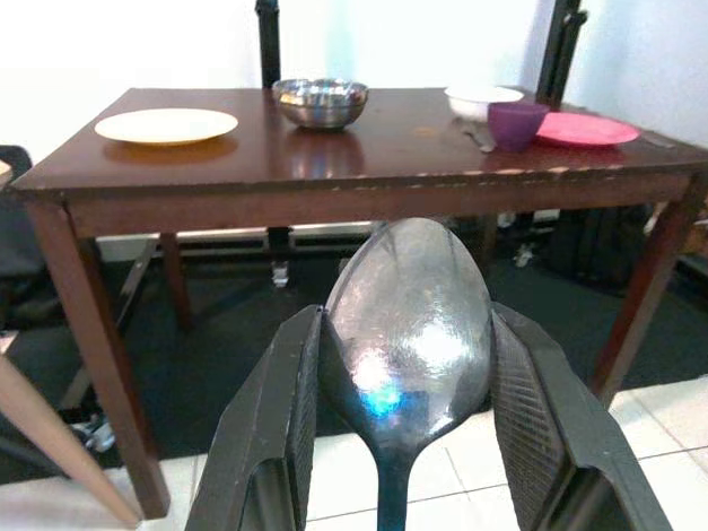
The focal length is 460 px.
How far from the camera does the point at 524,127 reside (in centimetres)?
68.9

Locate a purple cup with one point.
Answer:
(516, 124)

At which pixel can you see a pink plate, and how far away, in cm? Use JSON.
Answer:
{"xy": [586, 128], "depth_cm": 82.3}

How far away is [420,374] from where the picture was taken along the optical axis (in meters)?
0.09

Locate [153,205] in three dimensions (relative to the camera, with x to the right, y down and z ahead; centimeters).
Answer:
(-24.8, -7.5, 56.2)

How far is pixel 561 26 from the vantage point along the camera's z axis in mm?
1252

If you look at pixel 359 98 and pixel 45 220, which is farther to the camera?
pixel 359 98

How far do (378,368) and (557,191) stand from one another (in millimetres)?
643

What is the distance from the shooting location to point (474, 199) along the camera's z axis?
2.067ft

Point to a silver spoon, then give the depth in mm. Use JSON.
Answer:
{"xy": [408, 318], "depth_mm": 96}

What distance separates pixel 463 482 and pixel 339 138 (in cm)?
73.1

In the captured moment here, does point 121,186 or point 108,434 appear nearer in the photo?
point 121,186

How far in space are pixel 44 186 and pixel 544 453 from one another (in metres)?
0.61

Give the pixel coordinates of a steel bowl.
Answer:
[320, 103]

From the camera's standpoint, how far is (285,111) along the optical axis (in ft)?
2.52

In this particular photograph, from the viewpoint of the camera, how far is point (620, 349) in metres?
0.89

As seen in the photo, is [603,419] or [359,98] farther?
[359,98]

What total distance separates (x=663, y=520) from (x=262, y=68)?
1.30 metres

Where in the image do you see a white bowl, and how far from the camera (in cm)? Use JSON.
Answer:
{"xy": [479, 99], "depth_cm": 85.0}

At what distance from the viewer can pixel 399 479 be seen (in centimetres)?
9.4

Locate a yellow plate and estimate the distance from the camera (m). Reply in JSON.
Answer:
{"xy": [166, 124], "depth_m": 0.767}

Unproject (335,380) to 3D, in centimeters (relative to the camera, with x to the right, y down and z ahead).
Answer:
(-0.4, 2.4, 9.7)

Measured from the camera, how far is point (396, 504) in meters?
0.09
